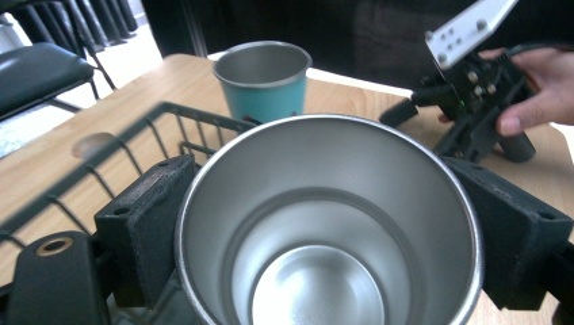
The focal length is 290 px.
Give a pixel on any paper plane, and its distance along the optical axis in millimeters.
not found

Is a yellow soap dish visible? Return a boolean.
false

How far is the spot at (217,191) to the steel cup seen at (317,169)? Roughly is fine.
about 35 millimeters

